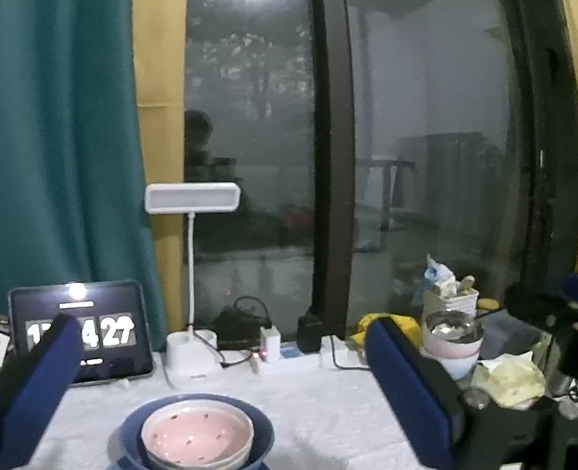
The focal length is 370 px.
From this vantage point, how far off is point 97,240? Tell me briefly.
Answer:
I'd estimate 23.2 inches.
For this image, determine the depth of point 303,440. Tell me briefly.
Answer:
That's 18.7 inches.
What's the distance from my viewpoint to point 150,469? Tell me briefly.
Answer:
Around 11.9 inches.
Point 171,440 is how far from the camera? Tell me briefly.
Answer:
Its depth is about 14.6 inches.
